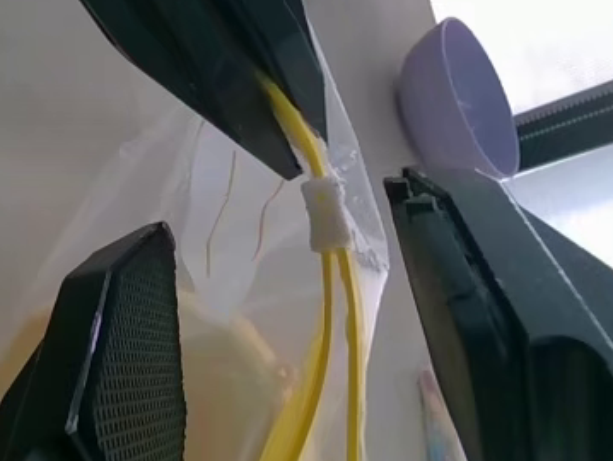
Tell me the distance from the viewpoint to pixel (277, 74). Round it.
Its depth is about 12cm.

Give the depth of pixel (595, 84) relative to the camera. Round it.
About 83cm from the camera.

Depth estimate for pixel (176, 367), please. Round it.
Close to 10cm.

